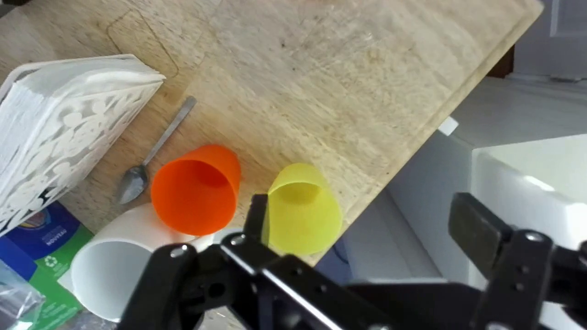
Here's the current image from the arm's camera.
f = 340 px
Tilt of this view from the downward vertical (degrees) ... 20
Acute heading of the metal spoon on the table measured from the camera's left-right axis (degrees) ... 49
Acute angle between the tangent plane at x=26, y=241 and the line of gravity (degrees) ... 4
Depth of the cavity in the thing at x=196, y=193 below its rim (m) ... 0.084
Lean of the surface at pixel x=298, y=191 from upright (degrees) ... 84
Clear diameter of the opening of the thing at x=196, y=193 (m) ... 0.069
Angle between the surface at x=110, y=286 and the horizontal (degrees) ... 78
